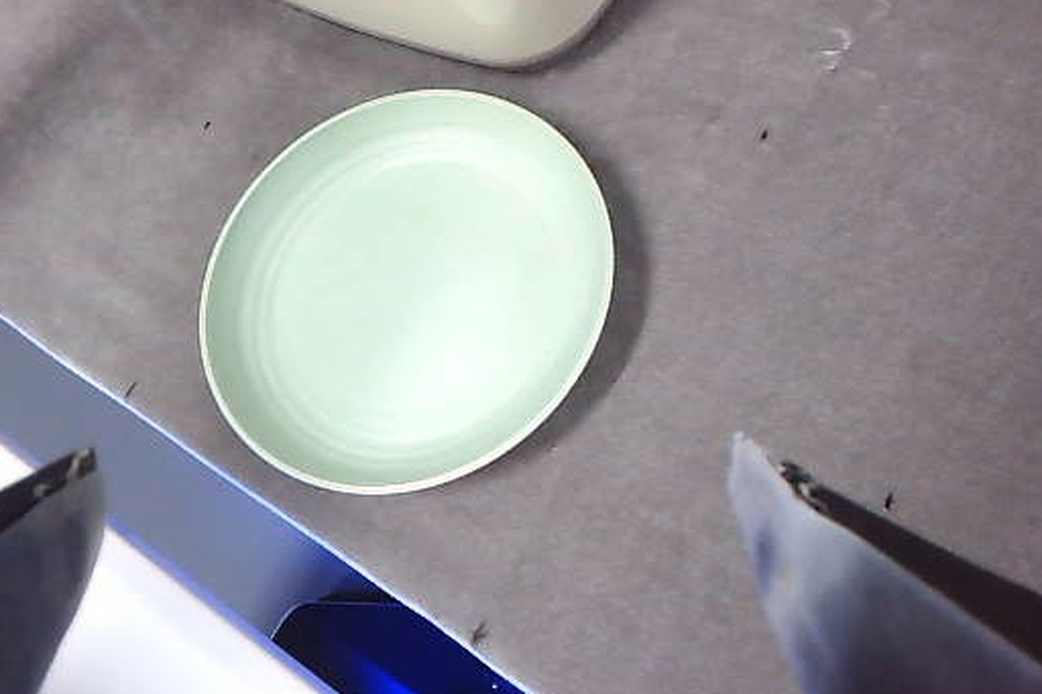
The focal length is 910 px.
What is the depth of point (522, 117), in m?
0.422
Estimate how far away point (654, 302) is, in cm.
39.1
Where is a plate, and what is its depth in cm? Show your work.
Pixel: (408, 279)
Edges: (251, 447), (562, 136)
Size in pixels = sqrt((562 - 251)**2 + (447 - 136)**2) = 440 px
True size ~ 19.7 cm
Depth = focal length * true size / size in pixels = 910 * 19.7 / 440 = 40.7 cm
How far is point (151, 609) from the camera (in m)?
0.424
